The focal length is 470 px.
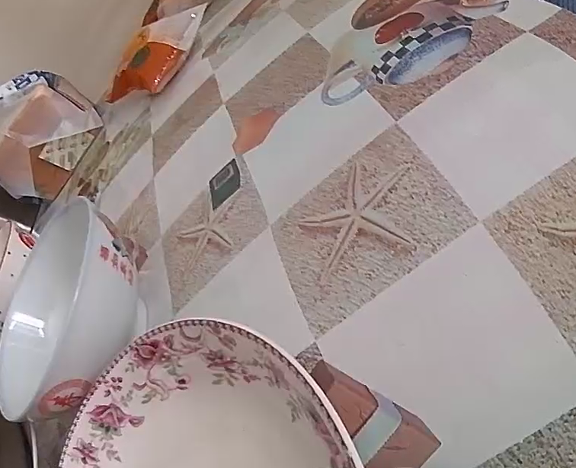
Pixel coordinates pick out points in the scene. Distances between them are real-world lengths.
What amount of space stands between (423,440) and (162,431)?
11.0cm

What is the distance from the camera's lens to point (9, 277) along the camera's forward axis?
0.285m

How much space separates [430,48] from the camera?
0.620 feet

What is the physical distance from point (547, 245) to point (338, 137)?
0.103 metres

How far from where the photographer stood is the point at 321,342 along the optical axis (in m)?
0.150

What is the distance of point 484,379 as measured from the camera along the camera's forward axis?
110 millimetres

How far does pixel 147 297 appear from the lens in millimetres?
239

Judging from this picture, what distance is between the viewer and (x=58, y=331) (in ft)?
0.813

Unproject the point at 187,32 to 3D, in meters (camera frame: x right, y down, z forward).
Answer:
(-0.087, -0.174, 0.364)

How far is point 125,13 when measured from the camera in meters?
0.513

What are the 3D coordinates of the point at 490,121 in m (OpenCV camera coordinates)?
(0.066, -0.042, 0.148)

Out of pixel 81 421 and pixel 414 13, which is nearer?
pixel 81 421

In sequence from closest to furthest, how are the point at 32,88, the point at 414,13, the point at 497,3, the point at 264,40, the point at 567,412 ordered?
1. the point at 567,412
2. the point at 497,3
3. the point at 414,13
4. the point at 264,40
5. the point at 32,88

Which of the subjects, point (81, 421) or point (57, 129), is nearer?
point (81, 421)

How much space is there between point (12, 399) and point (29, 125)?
1.015ft

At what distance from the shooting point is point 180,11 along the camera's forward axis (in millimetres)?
422

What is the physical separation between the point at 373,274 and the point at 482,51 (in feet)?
0.337

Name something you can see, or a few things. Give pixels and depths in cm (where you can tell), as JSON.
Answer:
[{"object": "bagged loaf", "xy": [32, 130], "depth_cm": 41.7}, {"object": "checkered tablecloth", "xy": [504, 357], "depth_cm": 10.9}, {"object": "deep white bowl", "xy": [63, 313]}, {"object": "orange packet", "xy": [153, 52], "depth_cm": 36.0}]
